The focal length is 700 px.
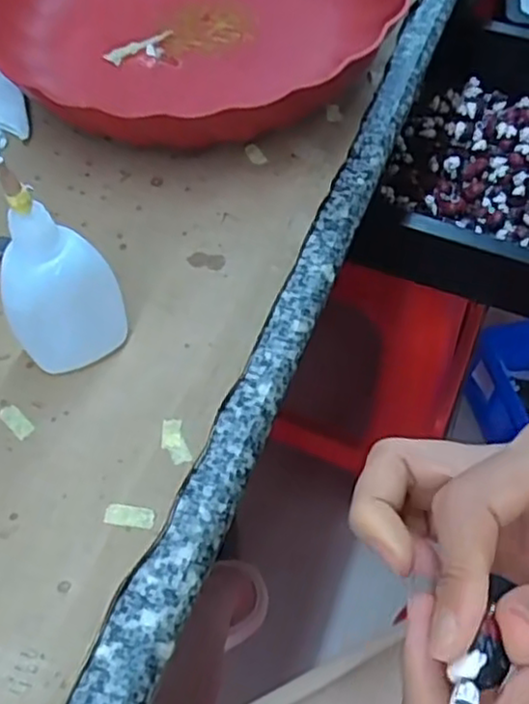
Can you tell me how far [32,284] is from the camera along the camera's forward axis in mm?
262

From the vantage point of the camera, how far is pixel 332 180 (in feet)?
1.211

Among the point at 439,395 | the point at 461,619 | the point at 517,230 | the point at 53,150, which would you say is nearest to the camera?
the point at 461,619

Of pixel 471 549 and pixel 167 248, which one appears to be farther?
pixel 167 248

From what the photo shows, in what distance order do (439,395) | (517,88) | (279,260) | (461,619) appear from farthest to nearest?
(439,395), (517,88), (279,260), (461,619)

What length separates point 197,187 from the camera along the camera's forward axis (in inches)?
14.34

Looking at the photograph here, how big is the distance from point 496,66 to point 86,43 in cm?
48.9

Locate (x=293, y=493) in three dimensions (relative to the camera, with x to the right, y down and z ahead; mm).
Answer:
(42, 203, 1008)

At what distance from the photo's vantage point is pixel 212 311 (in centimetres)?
31.9

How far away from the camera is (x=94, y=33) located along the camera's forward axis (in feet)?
1.421

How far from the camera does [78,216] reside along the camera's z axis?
0.354 metres

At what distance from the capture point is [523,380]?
3.651 feet

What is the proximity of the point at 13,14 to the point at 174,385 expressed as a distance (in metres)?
0.270

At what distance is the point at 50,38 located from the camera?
0.423 meters

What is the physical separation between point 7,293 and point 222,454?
0.348 feet

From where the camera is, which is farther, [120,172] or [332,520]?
[332,520]

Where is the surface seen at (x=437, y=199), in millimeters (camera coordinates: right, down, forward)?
(162, -144, 656)

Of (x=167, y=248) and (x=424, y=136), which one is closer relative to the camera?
(x=167, y=248)

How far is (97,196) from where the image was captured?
36.3cm

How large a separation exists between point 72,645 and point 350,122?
300mm

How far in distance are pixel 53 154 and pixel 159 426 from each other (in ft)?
0.593

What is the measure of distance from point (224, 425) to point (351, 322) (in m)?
0.550

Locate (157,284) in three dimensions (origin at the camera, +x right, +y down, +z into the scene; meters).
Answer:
(-0.050, -0.031, 0.326)
